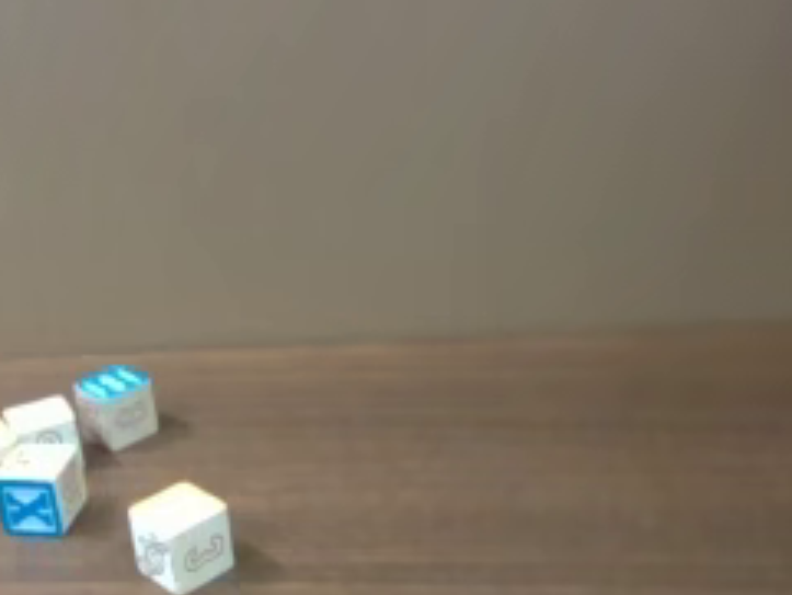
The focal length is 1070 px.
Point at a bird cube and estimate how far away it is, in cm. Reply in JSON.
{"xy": [41, 488], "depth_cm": 45.8}
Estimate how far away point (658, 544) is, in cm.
42.3
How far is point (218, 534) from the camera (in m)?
0.423
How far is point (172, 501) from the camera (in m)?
0.428
